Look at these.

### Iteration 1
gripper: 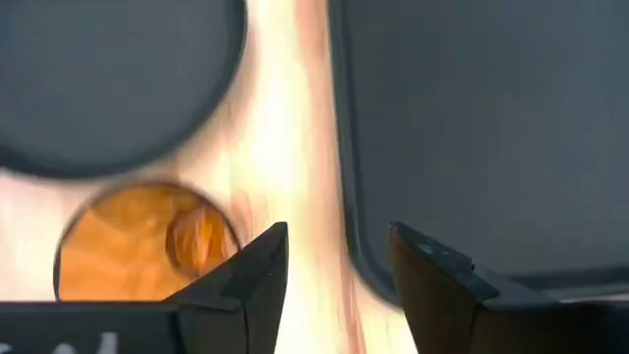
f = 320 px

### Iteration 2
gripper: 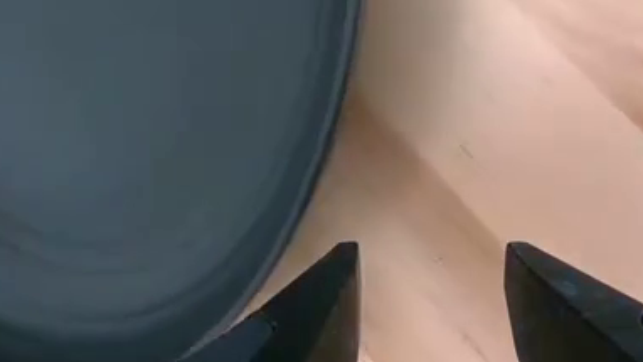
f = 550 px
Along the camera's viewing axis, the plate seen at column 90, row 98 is 0.182 m out.
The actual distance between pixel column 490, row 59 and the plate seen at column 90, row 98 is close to 0.126 m.
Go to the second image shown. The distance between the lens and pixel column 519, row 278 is 0.092 m.
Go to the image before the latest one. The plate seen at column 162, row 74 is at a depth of 0.260 m.
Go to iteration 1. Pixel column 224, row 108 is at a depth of 0.268 m.
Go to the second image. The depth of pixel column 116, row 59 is 0.174 m.
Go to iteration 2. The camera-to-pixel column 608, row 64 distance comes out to 0.114 m.
